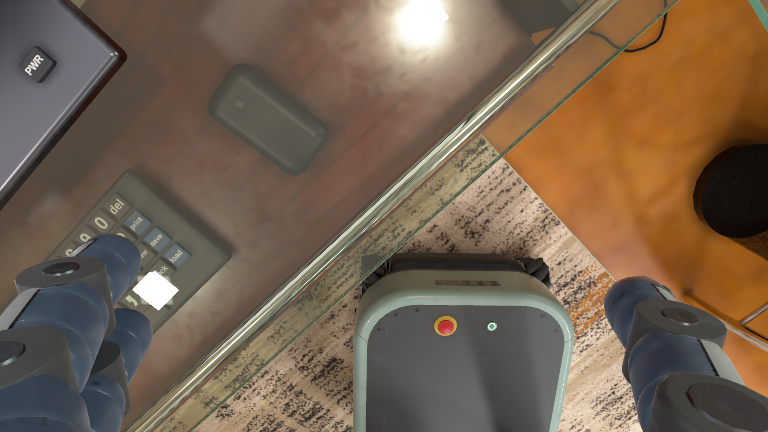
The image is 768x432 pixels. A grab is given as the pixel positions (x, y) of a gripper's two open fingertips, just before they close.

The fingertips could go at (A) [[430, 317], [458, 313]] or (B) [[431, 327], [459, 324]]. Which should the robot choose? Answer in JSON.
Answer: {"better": "B", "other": "misses"}

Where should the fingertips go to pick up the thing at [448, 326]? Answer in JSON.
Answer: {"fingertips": [[432, 329], [458, 322]]}

